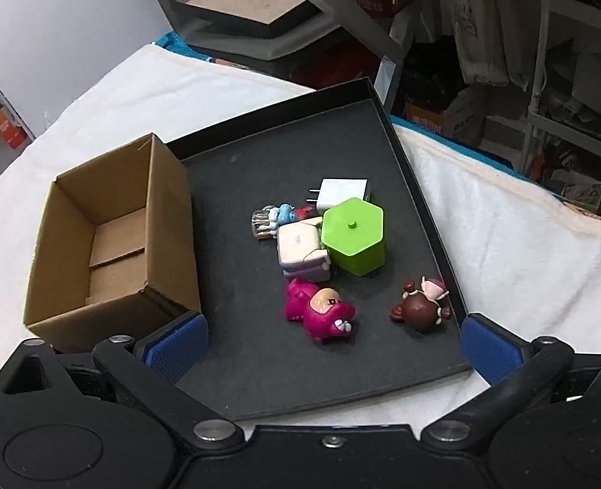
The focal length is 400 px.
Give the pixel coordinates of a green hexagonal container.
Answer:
(354,238)

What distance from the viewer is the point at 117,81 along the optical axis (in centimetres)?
73.9

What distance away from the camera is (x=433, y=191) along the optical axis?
14.29 inches

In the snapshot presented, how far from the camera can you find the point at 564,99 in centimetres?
56.5

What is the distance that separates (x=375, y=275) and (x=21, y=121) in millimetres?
1806

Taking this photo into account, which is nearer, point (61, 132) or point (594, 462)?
point (594, 462)

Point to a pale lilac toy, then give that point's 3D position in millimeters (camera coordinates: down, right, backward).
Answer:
(303,255), at (9, 3, -325)

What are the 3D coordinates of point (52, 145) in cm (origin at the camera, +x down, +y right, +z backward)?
(-19.2, -51.4, -69.0)

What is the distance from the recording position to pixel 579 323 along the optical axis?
0.844ft

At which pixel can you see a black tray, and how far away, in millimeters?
[269,369], 324 millimeters

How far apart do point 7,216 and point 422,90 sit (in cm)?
86.1

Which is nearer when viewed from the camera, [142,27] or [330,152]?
[330,152]

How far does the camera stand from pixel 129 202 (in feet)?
1.474

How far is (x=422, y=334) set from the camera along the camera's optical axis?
304 mm

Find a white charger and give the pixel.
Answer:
(344,193)

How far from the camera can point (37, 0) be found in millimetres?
1144

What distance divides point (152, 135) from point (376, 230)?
24.6cm

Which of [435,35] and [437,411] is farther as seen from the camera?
[435,35]

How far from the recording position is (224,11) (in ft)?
2.379

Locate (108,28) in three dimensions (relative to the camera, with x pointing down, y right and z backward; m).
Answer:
(-0.925, -0.872, -1.432)

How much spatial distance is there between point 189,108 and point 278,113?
19.5cm
